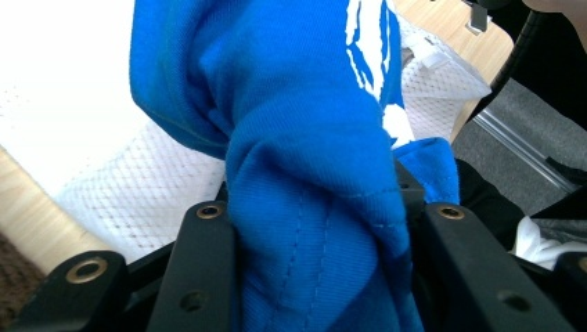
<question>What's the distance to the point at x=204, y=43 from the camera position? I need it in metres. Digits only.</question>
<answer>0.079</answer>
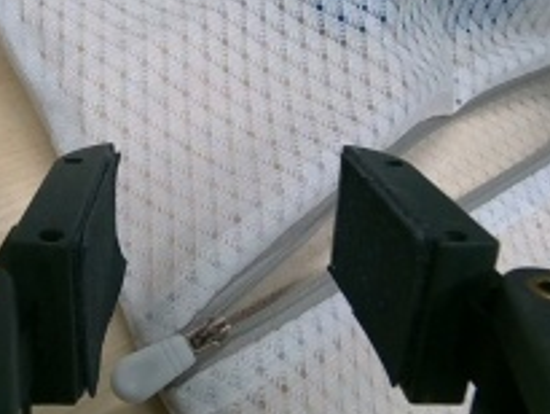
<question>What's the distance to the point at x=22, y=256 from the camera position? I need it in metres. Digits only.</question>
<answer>0.073</answer>
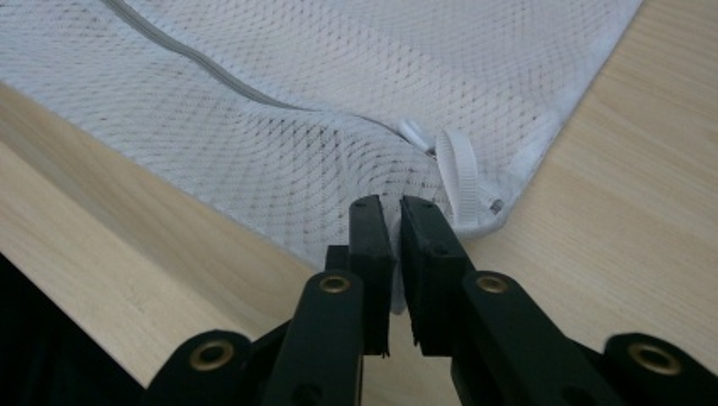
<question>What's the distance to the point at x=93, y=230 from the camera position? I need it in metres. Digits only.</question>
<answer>0.170</answer>
